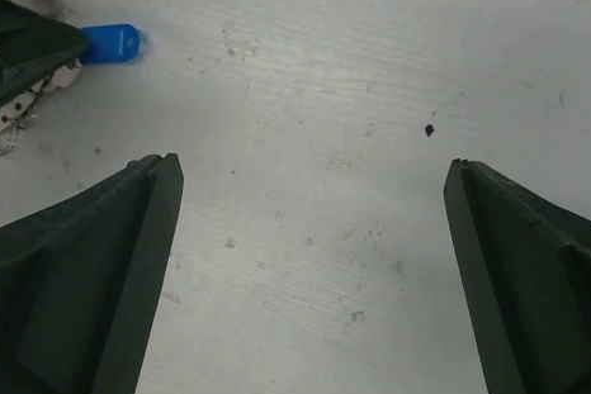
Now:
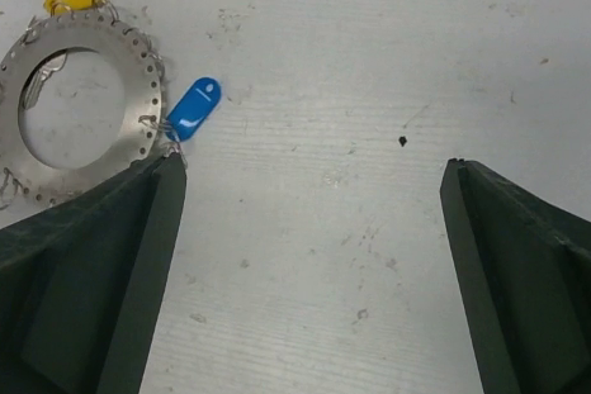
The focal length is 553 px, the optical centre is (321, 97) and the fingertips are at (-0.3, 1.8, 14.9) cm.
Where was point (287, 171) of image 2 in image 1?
[291, 145]
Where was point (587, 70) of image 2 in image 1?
out of view
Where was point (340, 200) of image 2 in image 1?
[348, 188]
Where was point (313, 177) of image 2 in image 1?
[321, 157]
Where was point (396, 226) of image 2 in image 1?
[408, 224]
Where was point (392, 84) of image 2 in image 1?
[426, 62]
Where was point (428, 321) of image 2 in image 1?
[429, 333]
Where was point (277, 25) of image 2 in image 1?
out of view
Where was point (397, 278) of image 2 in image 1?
[402, 282]
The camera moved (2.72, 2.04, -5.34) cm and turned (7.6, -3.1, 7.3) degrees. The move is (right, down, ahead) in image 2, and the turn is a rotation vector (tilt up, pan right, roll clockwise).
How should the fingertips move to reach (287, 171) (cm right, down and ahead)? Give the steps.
In image 1: (291, 145)
Lens distortion: small
Corrected for the turn = (291, 145) rotated by (-7.6, 3.1, -7.3) degrees = (332, 222)
Disparity in y = 222 - 171 = 51 px
Pixels from centre = 222 - 97 = 125 px
Depth = (focal length * move down - pixels from centre * move ahead) / disparity = (553 * 2.04 - 125 * (-5.34)) / 51 = (1128.12 - (-667.5)) / 51 = 1795.62 / 51 = 35.2 cm
Right of the camera = (x - centre x) * depth / focal length = (287 - 321) * 35.2 / 553 = -2.2 cm
Down from the camera = (y - centre y) * depth / focal length = (171 - 97) * 35.2 / 553 = 4.7 cm
Offset = (right, down, depth) - fingertips = (-2.2, 4.7, 35.2) - (-0.3, 1.8, 14.9) = (-1.9, 2.9, 20.3) cm
Would closing now pinch that exact spot? no
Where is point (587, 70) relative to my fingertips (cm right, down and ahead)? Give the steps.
In image 1: out of view, so can't triangulate
Depth: about 32.2 cm
Right of the camera = (x - centre x) * depth / focal length = (587 - 321) * 32.2 / 553 = 15.5 cm
Down from the camera = (y - centre y) * depth / focal length = (70 - 97) * 32.2 / 553 = -1.6 cm
Offset = (right, down, depth) - fingertips = (15.5, -1.6, 32.2) - (-0.3, 1.8, 14.9) = (15.8, -3.4, 17.3) cm
Would closing now pinch that exact spot? no
